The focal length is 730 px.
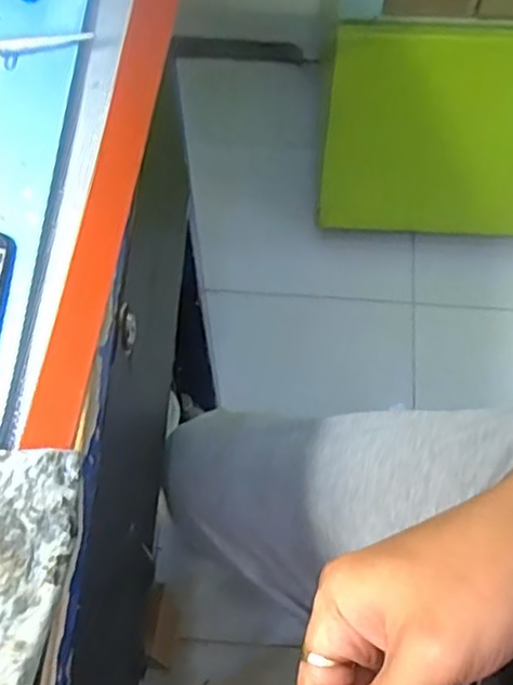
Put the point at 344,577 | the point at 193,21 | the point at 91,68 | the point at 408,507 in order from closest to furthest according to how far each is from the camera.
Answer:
the point at 344,577 < the point at 91,68 < the point at 408,507 < the point at 193,21

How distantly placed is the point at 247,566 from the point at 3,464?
31.5cm

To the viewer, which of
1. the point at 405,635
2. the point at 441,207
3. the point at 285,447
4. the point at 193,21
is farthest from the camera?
the point at 193,21

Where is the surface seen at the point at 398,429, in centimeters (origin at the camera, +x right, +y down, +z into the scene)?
(11.5, 7.2, 57.9)

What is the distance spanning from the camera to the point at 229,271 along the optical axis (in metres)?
1.292

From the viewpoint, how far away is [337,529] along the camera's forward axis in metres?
0.535

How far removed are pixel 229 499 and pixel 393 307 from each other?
0.808m

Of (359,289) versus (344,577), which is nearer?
(344,577)

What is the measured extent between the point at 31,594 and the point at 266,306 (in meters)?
1.035

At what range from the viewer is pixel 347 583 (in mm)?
271

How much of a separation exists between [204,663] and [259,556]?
0.542 m

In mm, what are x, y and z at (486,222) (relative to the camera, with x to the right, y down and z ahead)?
(409, -204, 1323)

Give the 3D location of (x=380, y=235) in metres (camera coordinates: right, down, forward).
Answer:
(0.225, -0.185, 1.351)

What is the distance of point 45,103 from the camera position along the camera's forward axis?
17.23 inches

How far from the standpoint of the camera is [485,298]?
53.15 inches

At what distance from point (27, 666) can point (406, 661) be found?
15.7 cm

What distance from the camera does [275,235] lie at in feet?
4.409

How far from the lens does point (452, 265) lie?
1.345 meters

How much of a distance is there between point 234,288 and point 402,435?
760 millimetres

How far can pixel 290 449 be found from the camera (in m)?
0.580

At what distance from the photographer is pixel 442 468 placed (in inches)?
20.70

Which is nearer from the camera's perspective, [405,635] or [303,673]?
[405,635]

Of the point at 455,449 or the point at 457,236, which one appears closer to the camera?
the point at 455,449
